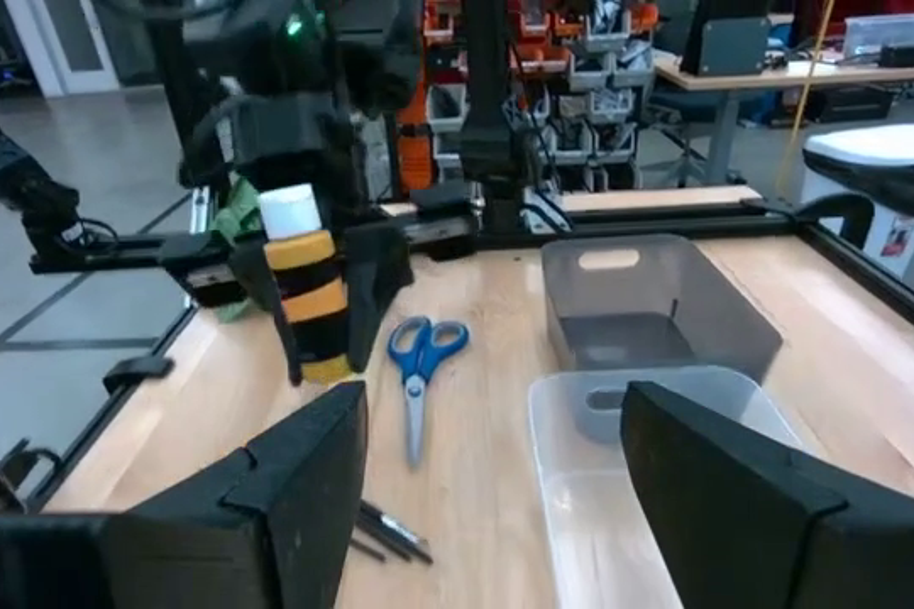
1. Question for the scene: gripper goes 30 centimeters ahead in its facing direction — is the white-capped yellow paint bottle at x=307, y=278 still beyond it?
no
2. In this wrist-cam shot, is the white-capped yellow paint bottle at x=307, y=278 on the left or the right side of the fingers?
left
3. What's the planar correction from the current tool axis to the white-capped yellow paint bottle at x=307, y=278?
left by 7.7 centimeters; down by 2.7 centimeters
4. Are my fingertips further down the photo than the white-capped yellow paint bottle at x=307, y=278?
yes
